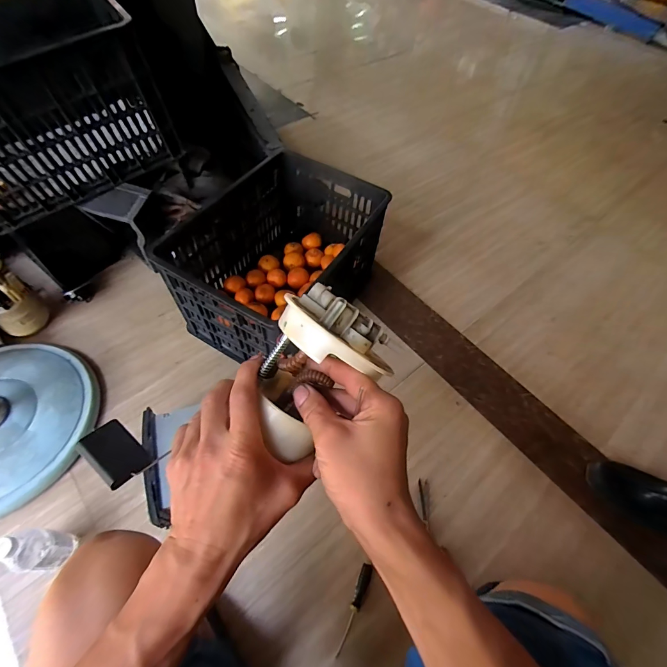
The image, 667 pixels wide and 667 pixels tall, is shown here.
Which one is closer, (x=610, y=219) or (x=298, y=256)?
(x=298, y=256)

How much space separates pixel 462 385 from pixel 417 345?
0.508ft

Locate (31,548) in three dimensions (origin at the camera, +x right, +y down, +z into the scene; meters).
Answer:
(-0.528, 0.375, 0.620)

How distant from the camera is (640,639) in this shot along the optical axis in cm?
67.5

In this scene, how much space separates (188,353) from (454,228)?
3.141 ft

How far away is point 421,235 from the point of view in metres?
1.204

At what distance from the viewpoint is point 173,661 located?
0.245 metres

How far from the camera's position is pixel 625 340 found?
1008mm

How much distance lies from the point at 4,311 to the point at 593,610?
140.8 cm

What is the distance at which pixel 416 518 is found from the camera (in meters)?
0.250

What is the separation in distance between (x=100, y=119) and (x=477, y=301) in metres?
1.036

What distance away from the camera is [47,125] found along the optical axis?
70.8 cm

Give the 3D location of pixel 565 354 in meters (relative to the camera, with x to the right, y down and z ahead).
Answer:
(0.637, 0.057, 0.976)

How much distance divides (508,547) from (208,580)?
2.390 feet

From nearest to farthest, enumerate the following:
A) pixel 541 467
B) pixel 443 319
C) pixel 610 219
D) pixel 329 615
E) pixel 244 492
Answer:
1. pixel 244 492
2. pixel 329 615
3. pixel 541 467
4. pixel 443 319
5. pixel 610 219

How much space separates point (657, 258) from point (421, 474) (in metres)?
1.112

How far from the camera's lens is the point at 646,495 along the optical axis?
0.712 metres

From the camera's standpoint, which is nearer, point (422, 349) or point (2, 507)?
point (2, 507)

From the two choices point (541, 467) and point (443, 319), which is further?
point (443, 319)

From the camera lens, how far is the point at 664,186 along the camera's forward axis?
4.371ft

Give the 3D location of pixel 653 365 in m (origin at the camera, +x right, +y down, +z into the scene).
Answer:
(0.866, 0.086, 0.963)

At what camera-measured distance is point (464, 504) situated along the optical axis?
749 millimetres

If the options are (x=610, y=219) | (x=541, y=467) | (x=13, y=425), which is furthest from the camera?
(x=610, y=219)
